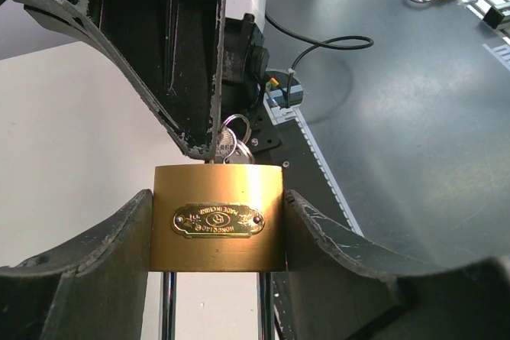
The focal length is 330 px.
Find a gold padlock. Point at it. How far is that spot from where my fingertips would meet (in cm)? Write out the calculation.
Where the fingertips would meet: pixel (219, 197), depth ≈ 14.9 cm
Gold padlock: pixel (217, 221), depth ≈ 13.4 cm
Ahead = object depth − fingertip depth = 13.4 − 14.9 = -1.5 cm
Right of the fingertips ≈ -0.1 cm
Down from the fingertips ≈ 0.8 cm
Total distance = √(ahead² + right² + down²) = √((-1.5)² + (-0.1)² + 0.8²) = 1.7 cm
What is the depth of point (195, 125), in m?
0.15
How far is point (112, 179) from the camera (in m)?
0.46
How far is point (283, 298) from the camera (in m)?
0.36
